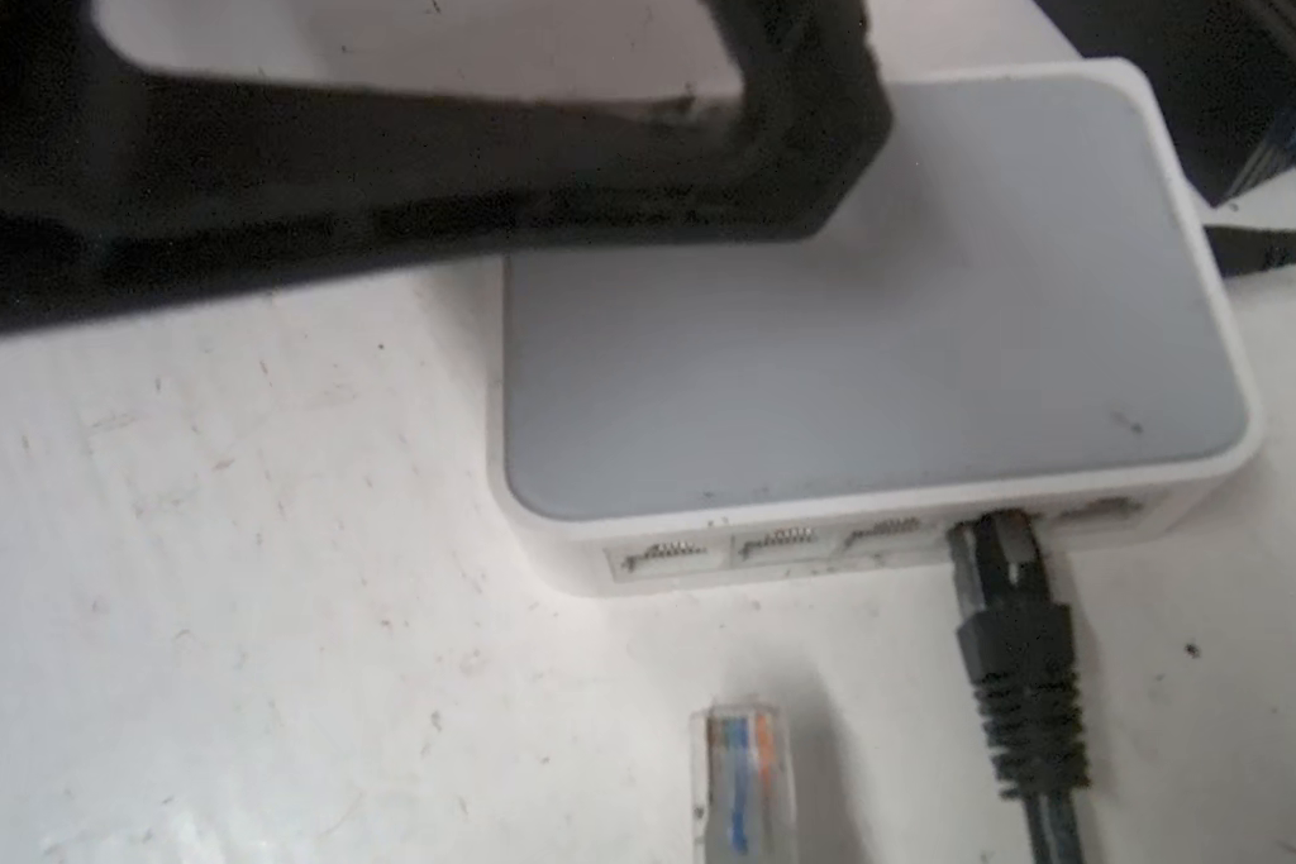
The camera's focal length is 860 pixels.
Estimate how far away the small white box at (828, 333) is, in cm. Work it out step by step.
Physical size ≈ 10.2 cm
Edge pixels: (500, 374), (1222, 285)
Size in the image = √((1222 - 500)² + (374 - 285)²) = 727 px
Depth = focal length · physical size / size in the image = 860 · 10.2 / 727 = 12.1 cm
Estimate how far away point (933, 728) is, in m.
0.120
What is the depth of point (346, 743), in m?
0.116
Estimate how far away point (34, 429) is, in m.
0.131
